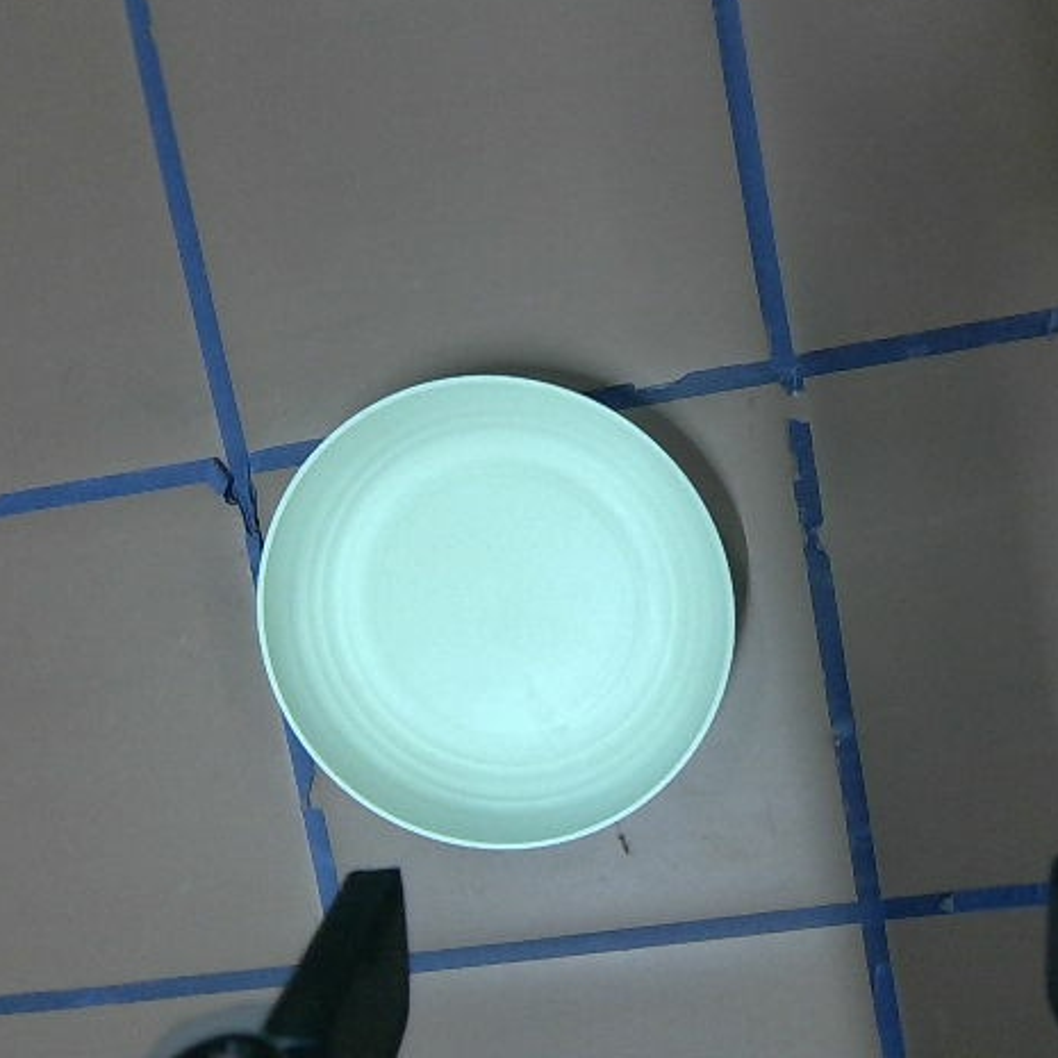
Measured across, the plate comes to 0.20 metres.
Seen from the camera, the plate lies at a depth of 0.46 metres.
